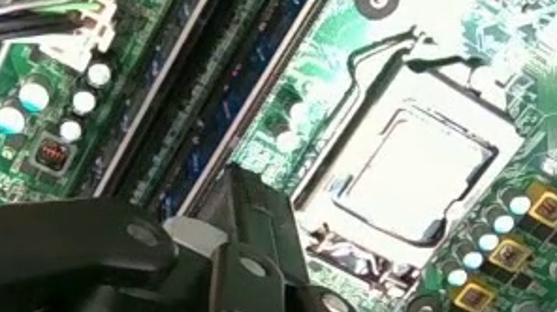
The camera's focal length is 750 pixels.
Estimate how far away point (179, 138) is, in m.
0.209
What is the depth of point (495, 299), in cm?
25.0
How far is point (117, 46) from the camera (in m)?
0.195
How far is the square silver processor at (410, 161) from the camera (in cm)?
22.0
